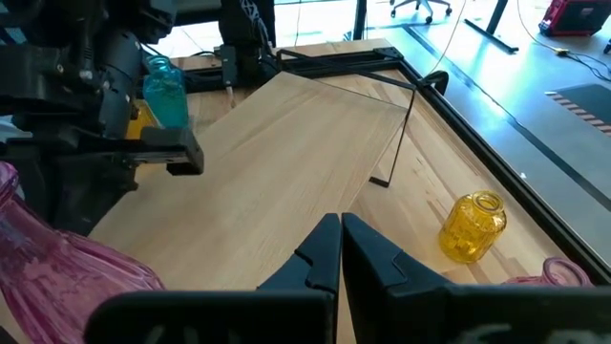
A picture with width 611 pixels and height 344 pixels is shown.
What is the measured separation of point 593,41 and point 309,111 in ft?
12.631

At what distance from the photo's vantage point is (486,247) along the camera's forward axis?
15.15 inches

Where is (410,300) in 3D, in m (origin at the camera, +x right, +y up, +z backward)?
(0.016, -0.021, -0.051)

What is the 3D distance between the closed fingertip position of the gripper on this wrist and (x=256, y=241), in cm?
16.9

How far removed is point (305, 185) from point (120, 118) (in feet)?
0.566

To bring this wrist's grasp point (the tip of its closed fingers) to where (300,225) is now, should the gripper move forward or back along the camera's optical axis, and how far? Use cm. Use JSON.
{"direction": "forward", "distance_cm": 16.6}

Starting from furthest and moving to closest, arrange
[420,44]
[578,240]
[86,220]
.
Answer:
[420,44], [578,240], [86,220]

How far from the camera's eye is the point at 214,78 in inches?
27.40

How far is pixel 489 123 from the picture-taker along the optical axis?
2.032m

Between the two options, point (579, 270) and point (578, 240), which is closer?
point (579, 270)

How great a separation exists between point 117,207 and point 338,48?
2.316ft

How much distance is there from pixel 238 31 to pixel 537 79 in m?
2.689

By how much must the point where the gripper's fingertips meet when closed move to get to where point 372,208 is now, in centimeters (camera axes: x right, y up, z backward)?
(8.3, -3.7, -36.2)

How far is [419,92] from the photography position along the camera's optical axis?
69.9cm

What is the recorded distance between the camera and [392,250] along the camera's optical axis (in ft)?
0.245

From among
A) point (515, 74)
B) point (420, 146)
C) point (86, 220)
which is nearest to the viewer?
point (86, 220)

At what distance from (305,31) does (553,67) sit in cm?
214.6

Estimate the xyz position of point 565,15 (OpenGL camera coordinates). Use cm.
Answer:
(234.9, 144.4, -284.3)

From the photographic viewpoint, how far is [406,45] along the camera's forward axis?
9.370ft

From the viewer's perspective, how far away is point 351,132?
0.367m

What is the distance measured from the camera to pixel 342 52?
2.694 feet

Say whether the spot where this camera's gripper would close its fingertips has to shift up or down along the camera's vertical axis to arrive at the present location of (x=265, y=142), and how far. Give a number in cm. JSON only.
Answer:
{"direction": "up", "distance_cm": 5.2}

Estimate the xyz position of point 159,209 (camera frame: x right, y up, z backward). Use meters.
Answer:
(-0.140, -0.035, -0.285)

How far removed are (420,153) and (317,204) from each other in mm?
334

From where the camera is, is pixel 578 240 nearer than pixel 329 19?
Yes

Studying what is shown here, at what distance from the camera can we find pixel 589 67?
2.566 metres
